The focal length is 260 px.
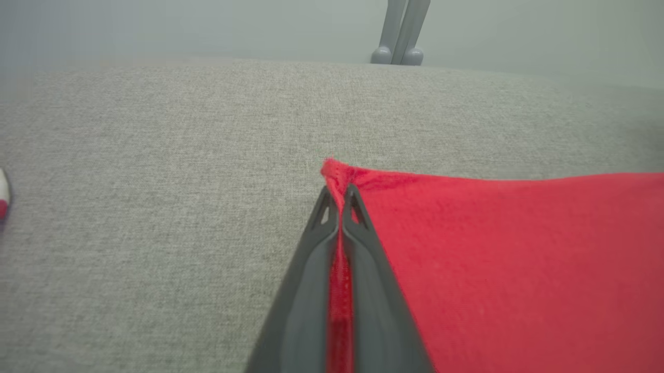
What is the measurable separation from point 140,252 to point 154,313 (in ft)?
0.10

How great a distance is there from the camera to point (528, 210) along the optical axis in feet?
0.45

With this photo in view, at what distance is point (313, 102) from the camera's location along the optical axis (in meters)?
0.19

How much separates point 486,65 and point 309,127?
0.57 meters

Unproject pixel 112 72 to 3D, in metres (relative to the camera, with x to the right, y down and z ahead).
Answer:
(-0.181, -0.087, 0.203)

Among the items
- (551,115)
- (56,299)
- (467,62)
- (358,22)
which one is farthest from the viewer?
(467,62)

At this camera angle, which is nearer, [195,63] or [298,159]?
[298,159]

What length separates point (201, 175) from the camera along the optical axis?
0.464ft

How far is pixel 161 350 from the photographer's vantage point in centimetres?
9.4

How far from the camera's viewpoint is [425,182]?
146 mm

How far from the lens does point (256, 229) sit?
4.90 inches

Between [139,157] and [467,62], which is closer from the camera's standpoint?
[139,157]

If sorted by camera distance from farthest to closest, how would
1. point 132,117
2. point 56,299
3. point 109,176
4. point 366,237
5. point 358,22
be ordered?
1. point 358,22
2. point 132,117
3. point 109,176
4. point 56,299
5. point 366,237

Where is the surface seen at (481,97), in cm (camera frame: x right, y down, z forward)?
(12.5, -6.7, 20.7)

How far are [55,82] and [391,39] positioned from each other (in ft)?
1.65

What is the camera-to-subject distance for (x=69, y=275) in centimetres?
10.7

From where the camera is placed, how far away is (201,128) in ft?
0.54

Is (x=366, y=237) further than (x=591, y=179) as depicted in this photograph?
No

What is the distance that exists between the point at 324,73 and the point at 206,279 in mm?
174

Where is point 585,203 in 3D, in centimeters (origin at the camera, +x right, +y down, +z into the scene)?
(15.1, 1.5, 14.4)

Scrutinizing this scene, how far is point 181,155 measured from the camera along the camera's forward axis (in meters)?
0.15

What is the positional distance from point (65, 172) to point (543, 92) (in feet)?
1.19

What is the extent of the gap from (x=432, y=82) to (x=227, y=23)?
41.4cm
